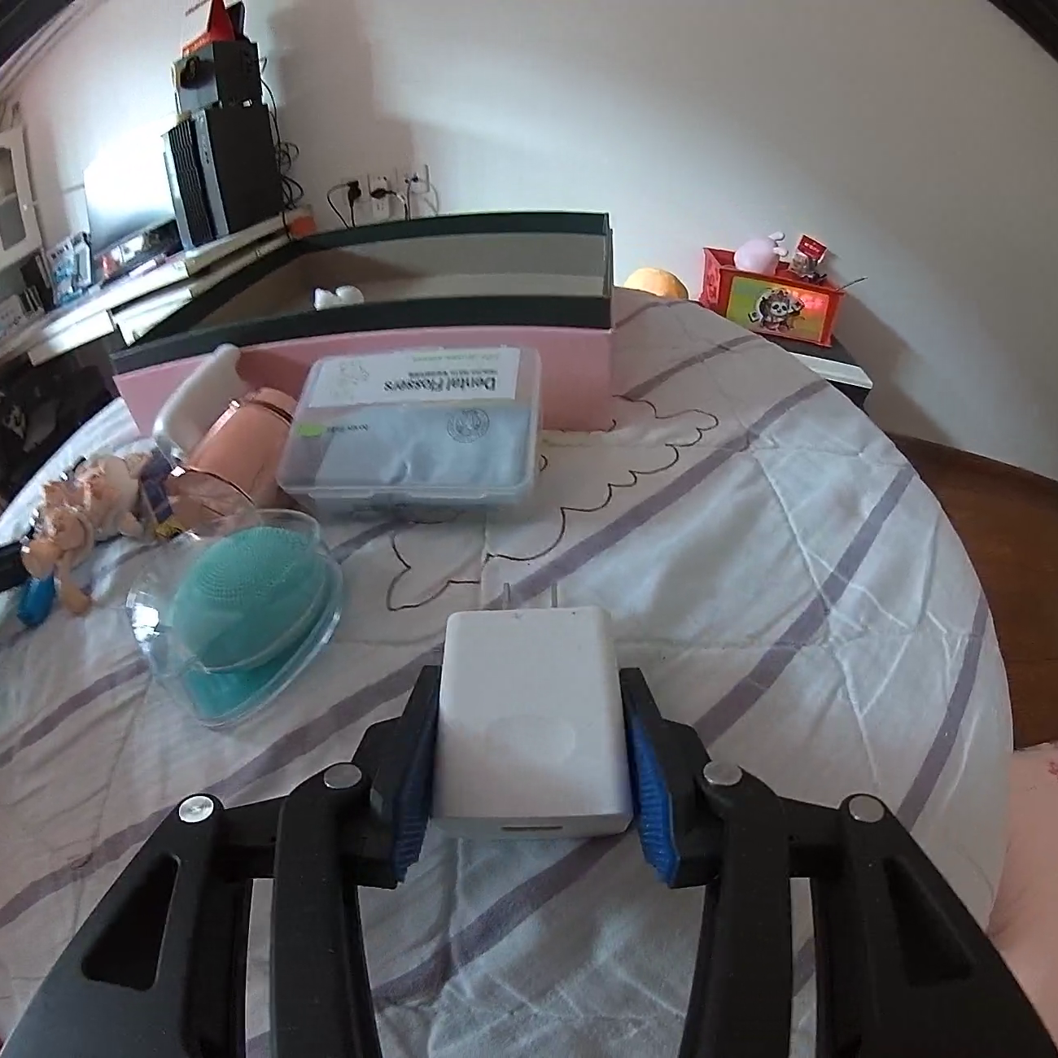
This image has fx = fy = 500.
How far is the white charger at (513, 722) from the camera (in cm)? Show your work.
Real size ≈ 3.7 cm
Edge pixels: (439, 722), (622, 722)
Size in pixels = 622 − 439 = 183 px
Depth = focal length × real size / size in pixels = 500 × 3.7 / 183 = 10.1 cm
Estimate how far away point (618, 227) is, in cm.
107.9
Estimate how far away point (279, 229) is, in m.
1.003
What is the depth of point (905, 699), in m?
0.112
